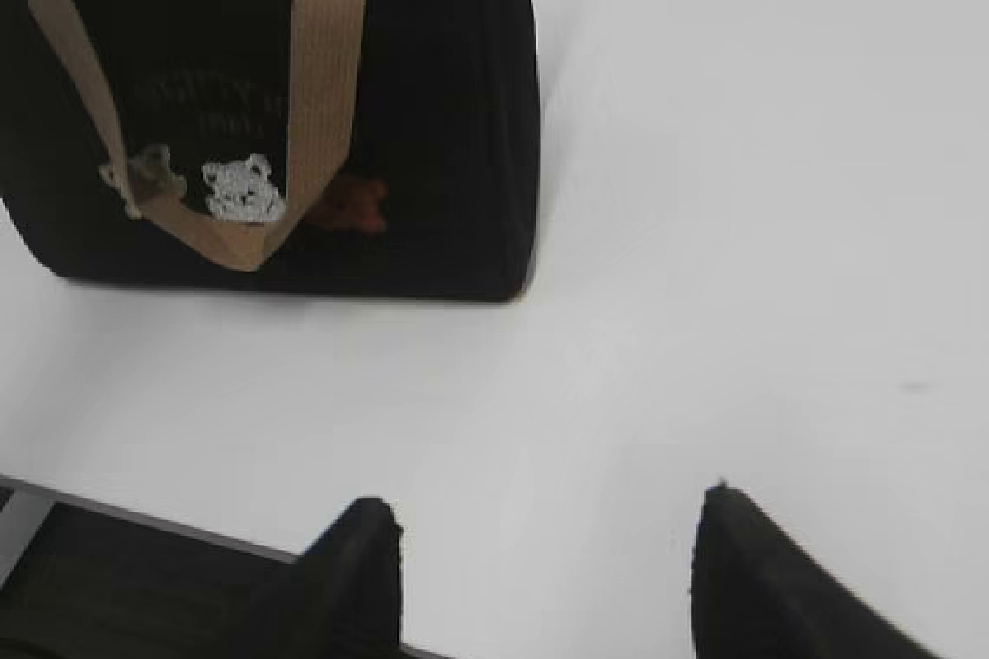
Operator: What horizontal-and-vertical displacement aligns the gripper with the black bag located at (x=419, y=137) in cm? Answer in a sentence.
Robot: To aim the arm at the black bag located at (x=419, y=137), jog it 5.0 centimeters to the left and 2.0 centimeters up.
Operator: From this vantage point, how far off is the black bag located at (x=419, y=137) in cm? Answer in a sentence.
Robot: From where the picture was taken, the black bag located at (x=419, y=137) is about 35.7 centimeters away.
